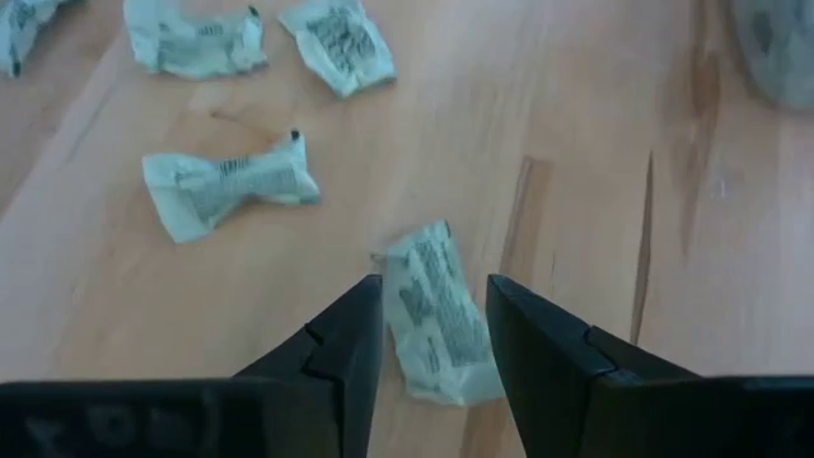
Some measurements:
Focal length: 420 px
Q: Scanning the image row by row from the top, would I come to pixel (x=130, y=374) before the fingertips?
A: No
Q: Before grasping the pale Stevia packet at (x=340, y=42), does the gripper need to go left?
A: Yes
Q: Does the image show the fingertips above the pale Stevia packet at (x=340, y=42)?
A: No
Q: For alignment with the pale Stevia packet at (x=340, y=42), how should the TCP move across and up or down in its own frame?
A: 0.04 metres left, then 0.07 metres up
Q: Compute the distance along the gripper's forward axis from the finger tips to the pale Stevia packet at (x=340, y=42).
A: Approx. 0.08 metres
